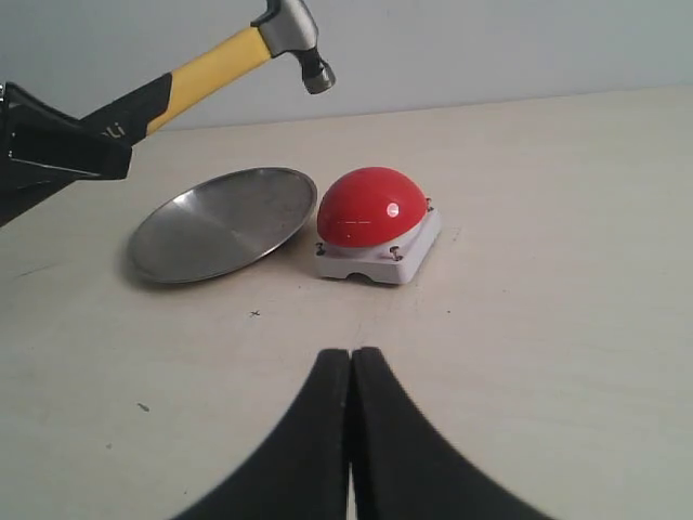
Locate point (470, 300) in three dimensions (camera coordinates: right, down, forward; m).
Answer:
(0.092, 0.045, 0.392)

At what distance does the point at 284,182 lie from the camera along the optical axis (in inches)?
23.85

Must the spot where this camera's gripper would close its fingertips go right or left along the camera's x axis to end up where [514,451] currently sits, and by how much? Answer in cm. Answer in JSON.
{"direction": "right", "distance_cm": 9.0}

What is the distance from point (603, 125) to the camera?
55.4 cm

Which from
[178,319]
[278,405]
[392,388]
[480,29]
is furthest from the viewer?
[480,29]

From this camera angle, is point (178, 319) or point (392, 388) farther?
point (178, 319)

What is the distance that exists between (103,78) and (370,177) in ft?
2.23

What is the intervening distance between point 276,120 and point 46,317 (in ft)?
1.45

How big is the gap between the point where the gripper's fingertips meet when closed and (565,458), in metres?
0.21

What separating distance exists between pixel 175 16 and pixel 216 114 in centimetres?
15.3

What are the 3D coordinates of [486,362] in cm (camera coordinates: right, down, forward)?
(9.1, 7.9, 34.3)

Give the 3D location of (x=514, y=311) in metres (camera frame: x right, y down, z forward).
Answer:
(0.118, 0.050, 0.372)

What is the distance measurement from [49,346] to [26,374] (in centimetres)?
3.3

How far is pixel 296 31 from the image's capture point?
1.252ft

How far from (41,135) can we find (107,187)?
475 mm

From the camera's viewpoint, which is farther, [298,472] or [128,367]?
[128,367]

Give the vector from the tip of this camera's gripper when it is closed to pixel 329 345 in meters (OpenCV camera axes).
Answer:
(-0.013, 0.044, 0.273)

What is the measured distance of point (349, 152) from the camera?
665 mm

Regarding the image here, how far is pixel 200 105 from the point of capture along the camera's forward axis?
868 millimetres

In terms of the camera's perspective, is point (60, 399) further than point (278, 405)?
Yes

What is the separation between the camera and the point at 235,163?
732mm

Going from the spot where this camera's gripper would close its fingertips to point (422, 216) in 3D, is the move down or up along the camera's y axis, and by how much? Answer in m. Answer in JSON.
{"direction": "up", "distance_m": 0.053}

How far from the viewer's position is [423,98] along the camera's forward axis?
2.320ft

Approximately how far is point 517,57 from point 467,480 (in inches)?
25.21

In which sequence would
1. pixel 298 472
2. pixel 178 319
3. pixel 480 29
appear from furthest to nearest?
pixel 480 29 > pixel 178 319 > pixel 298 472

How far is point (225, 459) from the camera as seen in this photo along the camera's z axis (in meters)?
0.33

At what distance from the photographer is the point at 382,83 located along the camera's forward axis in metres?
0.72
